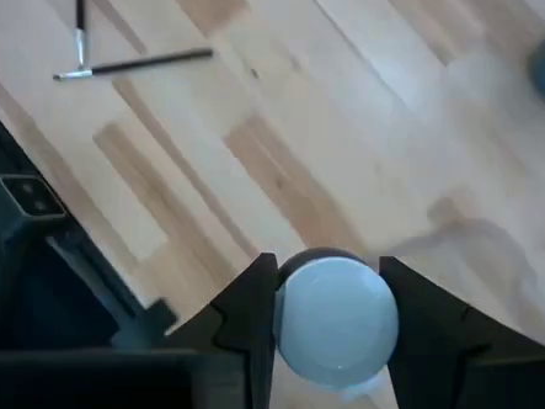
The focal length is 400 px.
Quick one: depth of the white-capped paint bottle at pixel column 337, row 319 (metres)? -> 0.081
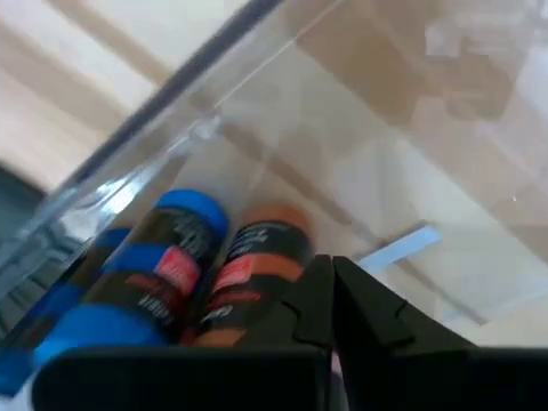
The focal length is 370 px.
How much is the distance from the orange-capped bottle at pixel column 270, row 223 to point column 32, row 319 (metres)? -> 0.090
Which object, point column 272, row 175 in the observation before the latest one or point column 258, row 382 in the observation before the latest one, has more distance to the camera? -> point column 272, row 175 in the observation before the latest one
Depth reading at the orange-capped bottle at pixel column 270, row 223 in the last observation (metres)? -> 0.138
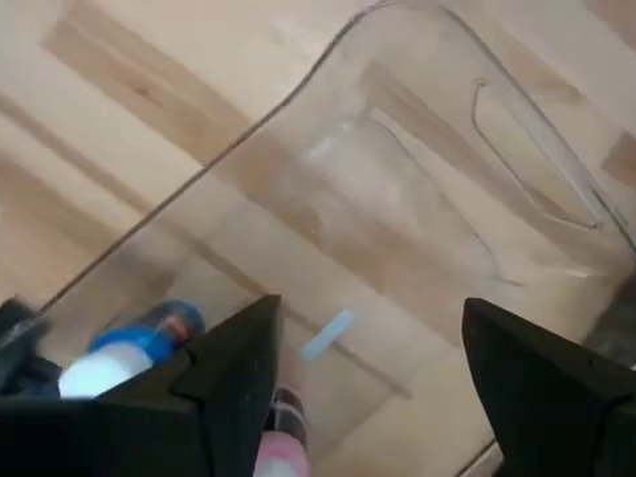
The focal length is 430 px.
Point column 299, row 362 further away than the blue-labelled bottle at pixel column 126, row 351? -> yep
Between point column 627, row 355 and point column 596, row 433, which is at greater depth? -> point column 627, row 355
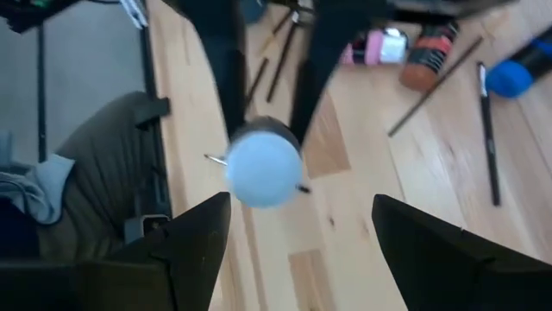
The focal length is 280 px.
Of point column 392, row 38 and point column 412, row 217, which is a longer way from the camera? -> point column 392, row 38
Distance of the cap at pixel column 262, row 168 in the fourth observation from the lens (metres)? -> 0.095
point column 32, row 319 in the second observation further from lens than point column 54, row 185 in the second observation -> nope
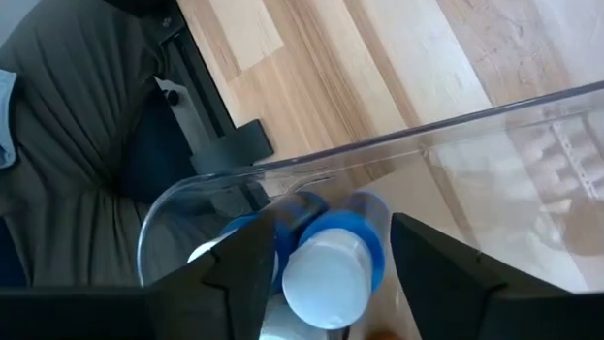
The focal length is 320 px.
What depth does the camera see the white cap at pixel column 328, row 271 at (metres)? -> 0.093
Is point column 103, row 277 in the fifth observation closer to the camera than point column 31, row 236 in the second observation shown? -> nope
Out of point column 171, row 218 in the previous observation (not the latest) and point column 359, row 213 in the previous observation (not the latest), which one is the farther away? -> point column 171, row 218 in the previous observation (not the latest)
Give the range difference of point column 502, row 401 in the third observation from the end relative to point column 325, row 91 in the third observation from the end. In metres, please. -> -0.172
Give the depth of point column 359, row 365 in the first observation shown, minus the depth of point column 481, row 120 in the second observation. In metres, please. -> -0.041
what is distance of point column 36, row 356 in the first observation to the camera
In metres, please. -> 0.036
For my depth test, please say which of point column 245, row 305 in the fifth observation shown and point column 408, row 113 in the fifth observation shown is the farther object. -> point column 408, row 113 in the fifth observation shown
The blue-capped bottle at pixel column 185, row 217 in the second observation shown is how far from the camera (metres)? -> 0.140
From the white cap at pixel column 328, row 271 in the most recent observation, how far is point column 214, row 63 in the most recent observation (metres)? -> 0.170
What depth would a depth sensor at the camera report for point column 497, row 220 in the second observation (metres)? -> 0.141
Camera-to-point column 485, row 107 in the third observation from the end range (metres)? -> 0.262
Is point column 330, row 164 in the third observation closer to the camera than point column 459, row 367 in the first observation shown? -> nope
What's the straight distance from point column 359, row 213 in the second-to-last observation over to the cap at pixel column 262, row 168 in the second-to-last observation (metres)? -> 0.223
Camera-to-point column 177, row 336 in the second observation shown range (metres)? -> 0.112
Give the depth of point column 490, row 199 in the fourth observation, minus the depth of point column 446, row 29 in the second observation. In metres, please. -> 0.148
